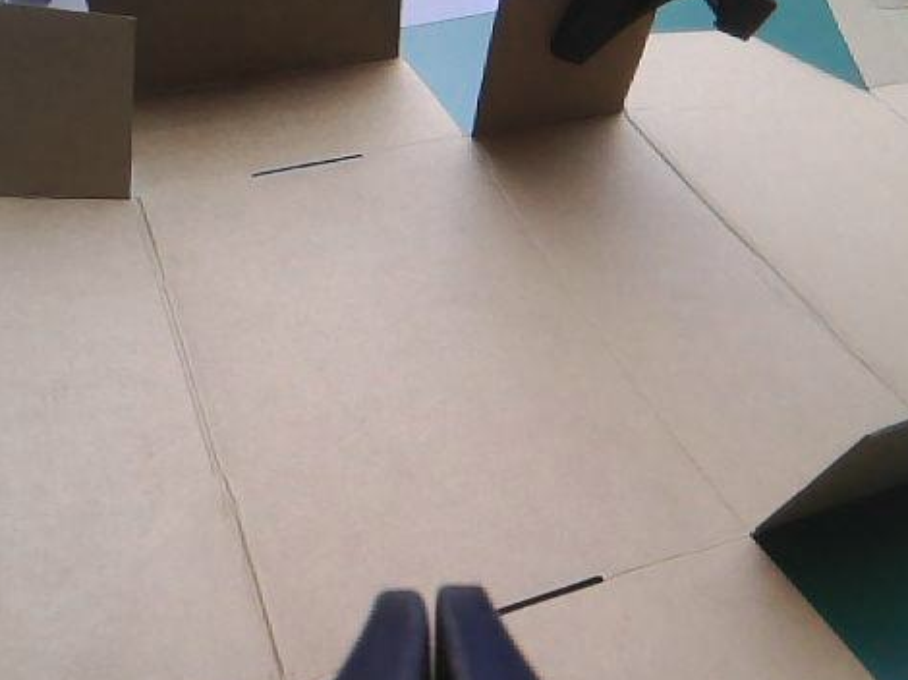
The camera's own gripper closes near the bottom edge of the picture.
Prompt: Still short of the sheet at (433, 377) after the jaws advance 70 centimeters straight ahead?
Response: no

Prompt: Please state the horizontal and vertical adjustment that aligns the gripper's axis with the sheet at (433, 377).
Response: 0.6 centimeters right, 7.0 centimeters down

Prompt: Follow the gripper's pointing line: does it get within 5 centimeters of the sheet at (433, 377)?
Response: no

